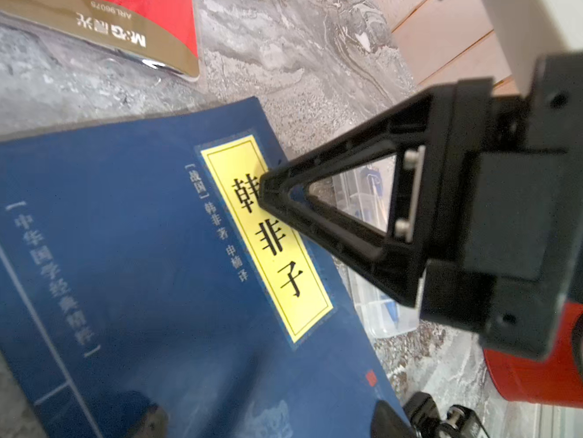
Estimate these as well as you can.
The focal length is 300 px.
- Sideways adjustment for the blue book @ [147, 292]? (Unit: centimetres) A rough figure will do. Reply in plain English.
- The sideways correction needed to align the end effector with the blue book @ [147, 292] is 4cm to the left.
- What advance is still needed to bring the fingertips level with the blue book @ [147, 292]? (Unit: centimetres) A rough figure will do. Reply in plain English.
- For the fingertips to be even with the blue book @ [147, 292], the arm must advance 3cm.
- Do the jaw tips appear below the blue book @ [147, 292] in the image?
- Yes.
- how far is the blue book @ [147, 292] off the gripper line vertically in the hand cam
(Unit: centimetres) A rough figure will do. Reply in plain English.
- Measured in the wrist cam image, the blue book @ [147, 292]'s vertical distance from the end effector's aim line is 3cm up.
